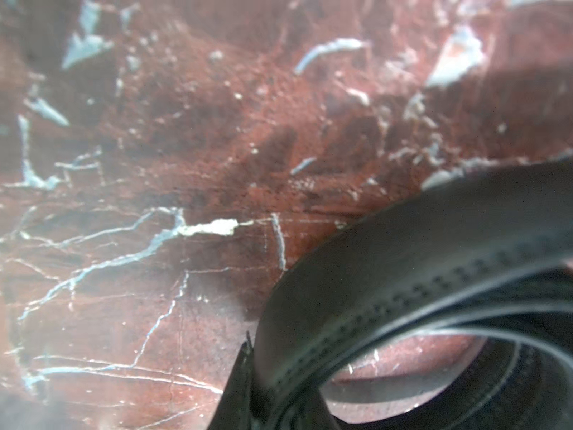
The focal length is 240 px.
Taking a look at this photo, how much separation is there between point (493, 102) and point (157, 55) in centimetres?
9.0

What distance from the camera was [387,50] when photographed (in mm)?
62

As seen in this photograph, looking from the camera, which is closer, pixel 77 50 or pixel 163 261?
pixel 77 50

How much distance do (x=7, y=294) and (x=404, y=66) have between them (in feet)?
0.523

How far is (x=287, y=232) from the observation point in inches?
3.35

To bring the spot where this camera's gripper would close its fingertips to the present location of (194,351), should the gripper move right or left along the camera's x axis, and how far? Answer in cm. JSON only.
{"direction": "left", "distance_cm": 3.8}

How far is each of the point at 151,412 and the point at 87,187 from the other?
136 millimetres

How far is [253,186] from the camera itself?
7.6cm

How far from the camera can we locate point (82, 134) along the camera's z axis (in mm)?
65

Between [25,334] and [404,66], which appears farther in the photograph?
[25,334]

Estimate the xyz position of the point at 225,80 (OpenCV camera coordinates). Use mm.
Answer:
(-16, -33, 62)

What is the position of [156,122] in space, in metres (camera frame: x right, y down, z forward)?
(-0.037, -0.024, 0.065)

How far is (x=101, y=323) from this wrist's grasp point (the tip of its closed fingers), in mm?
76

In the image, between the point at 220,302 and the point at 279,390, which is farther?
the point at 220,302

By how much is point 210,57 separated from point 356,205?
5.9cm

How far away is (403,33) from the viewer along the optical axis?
6.1cm

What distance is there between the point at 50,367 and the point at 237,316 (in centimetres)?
10.2

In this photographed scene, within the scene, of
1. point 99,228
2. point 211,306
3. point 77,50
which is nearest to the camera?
point 77,50

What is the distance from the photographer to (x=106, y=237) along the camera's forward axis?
0.266 feet

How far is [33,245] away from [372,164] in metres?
0.120

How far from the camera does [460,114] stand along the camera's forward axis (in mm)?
71

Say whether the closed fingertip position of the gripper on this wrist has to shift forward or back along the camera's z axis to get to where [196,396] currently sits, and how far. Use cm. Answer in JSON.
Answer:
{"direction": "forward", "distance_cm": 3.6}

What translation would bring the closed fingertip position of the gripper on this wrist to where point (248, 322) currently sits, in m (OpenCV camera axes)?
(-0.011, -0.006, 0.011)

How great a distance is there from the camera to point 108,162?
6.9 centimetres

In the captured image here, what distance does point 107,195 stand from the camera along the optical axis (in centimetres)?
7.4

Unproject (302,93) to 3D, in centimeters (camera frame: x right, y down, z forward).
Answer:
(0.4, -3.0, 6.5)

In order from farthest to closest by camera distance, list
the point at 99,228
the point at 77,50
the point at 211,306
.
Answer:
the point at 211,306, the point at 99,228, the point at 77,50
